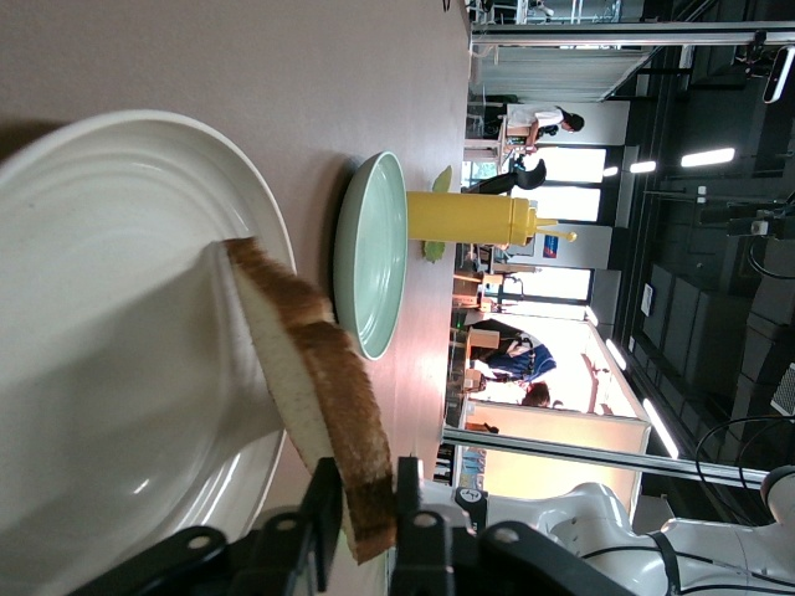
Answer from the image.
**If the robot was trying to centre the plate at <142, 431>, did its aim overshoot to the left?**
no

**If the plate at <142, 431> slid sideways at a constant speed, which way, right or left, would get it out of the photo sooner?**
left

